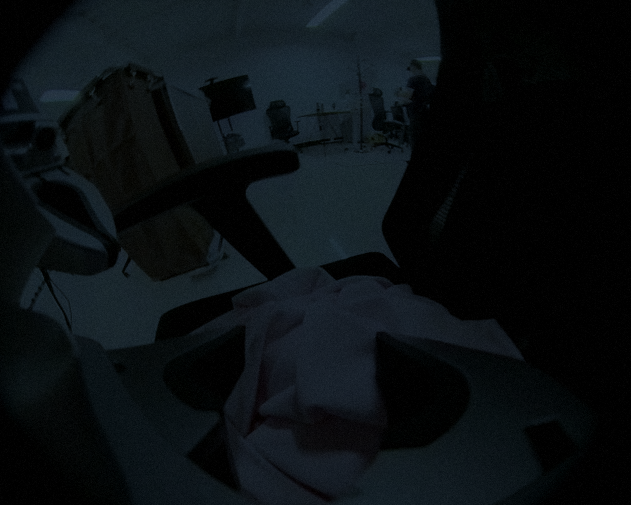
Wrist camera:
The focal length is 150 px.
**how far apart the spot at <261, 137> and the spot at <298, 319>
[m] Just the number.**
3.86

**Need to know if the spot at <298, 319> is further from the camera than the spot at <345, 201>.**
No

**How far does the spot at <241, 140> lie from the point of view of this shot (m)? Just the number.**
2.34

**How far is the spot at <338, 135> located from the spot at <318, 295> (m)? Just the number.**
4.45

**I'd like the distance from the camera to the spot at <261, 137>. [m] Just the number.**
2.79

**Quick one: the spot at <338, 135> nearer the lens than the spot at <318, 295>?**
No

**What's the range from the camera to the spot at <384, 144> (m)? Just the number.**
2.63

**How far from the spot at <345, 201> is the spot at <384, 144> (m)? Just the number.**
2.49

